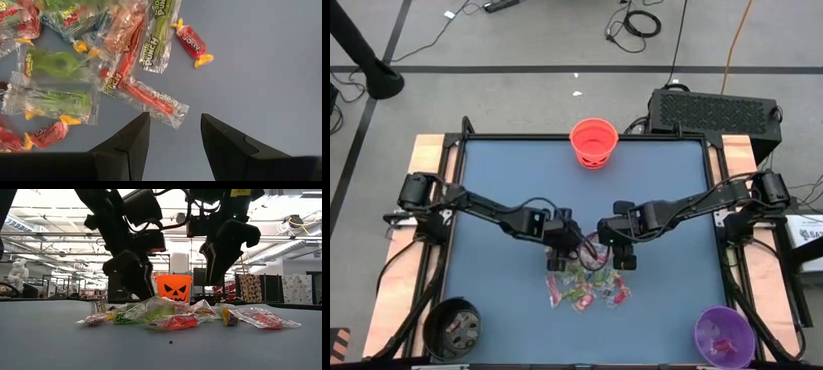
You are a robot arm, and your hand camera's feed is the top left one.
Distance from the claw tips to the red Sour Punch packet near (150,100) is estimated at 6.0 cm.
